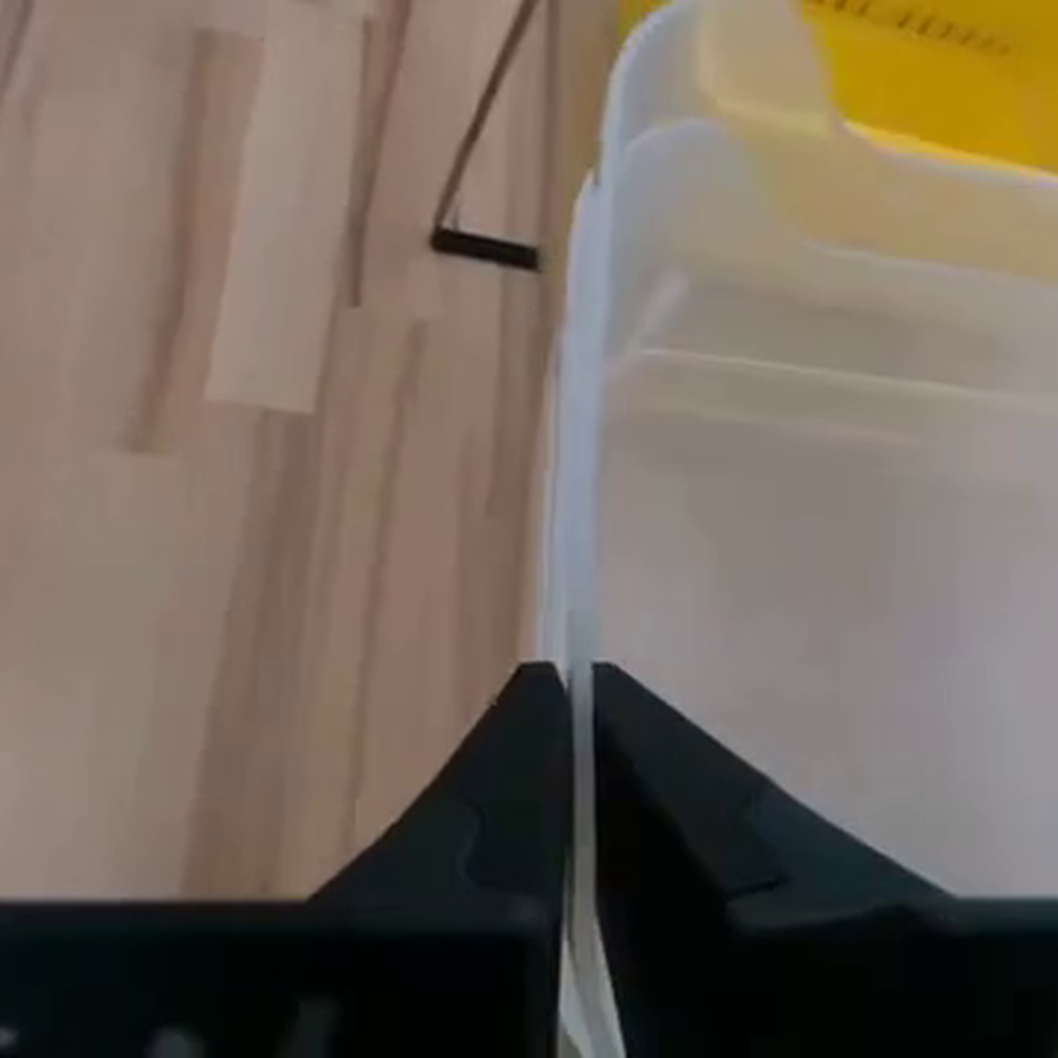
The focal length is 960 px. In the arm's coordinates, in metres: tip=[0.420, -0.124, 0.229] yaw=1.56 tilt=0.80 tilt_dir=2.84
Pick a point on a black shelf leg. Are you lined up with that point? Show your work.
Black shelf leg: at (486, 245)
Going straight down, the gripper lands at: (321, 853)
Offset right in the image: about 0.053 m
Offset up in the image: about 0.253 m
Image right, in the arm's axes = (cos(yaw), sin(yaw)) = (cos(1.56), sin(1.56)) = (0.011, 1.000)
Image up, in the arm's axes = (-sin(yaw), cos(yaw)) = (-1.000, 0.011)
Move = offset right * image right + offset up * image up = 0.053 * (0.011, 1.000) + 0.253 * (-1.000, 0.011) = (-0.252, 0.056) m
Goal = tip + move = (0.420, -0.124) + (-0.252, 0.056) = (0.168, -0.068) m
Distance to move = sqrt((-0.252)^2 + 0.056^2) = 0.258 m
Lined up (within 0.02 m)? 0.258 >= 0.02, so no
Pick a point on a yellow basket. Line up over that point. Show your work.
Yellow basket: at (968, 89)
Going straight down, the gripper lands at: (321, 853)
Offset right in the image: about 0.162 m
Offset up in the image: about 0.214 m
Image right, in the arm's axes = (cos(yaw), sin(yaw)) = (cos(1.56), sin(1.56)) = (0.011, 1.000)
Image up, in the arm's axes = (-sin(yaw), cos(yaw)) = (-1.000, 0.011)
Move = offset right * image right + offset up * image up = 0.162 * (0.011, 1.000) + 0.214 * (-1.000, 0.011) = (-0.212, 0.164) m
Goal = tip + move = (0.420, -0.124) + (-0.212, 0.164) = (0.208, 0.040) m
Distance to move = sqrt((-0.212)^2 + 0.164^2) = 0.268 m
Lined up before moving (within 0.02 m)? 0.268 >= 0.02, so no
